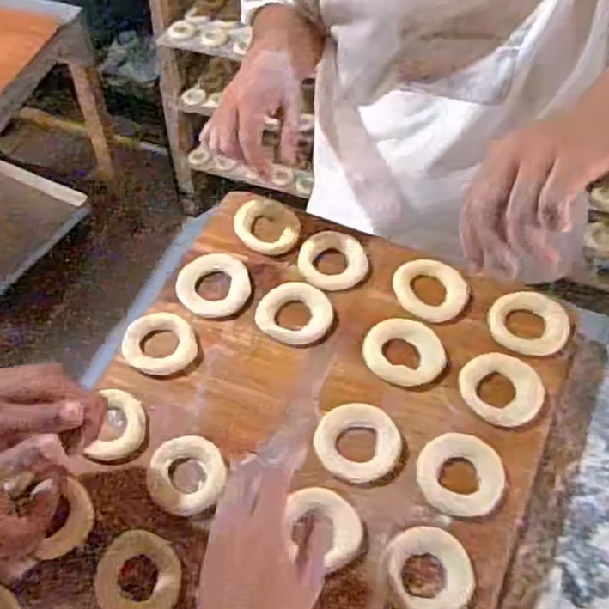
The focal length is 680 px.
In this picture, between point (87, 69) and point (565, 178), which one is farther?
point (87, 69)

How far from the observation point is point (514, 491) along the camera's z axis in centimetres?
63.8

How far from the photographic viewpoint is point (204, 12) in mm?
1744

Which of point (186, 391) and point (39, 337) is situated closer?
point (186, 391)

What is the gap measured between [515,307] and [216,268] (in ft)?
1.087

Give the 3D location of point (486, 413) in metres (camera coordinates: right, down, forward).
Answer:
(0.178, 0.109, 0.683)

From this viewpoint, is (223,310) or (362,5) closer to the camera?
(223,310)

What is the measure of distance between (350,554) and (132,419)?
0.245 m

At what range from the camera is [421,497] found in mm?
630

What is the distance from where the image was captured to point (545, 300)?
76.1 cm

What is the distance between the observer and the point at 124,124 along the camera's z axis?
81.84 inches

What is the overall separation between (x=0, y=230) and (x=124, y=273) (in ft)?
1.567

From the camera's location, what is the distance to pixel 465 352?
0.727 m

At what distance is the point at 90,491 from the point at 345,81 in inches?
25.05

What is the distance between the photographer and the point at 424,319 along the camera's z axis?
2.478 ft

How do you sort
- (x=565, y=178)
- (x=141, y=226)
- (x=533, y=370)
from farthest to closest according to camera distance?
1. (x=141, y=226)
2. (x=533, y=370)
3. (x=565, y=178)

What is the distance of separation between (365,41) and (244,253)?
0.316 meters

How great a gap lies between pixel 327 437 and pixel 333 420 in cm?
1.9

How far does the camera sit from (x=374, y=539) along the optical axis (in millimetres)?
608

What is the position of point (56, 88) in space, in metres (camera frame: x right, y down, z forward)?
(-0.640, -0.553, 1.757)

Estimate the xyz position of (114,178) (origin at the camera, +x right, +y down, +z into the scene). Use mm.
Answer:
(-564, -370, 2013)

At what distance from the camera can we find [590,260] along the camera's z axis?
5.777ft

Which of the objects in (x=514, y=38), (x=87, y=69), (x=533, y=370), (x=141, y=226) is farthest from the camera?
(x=141, y=226)
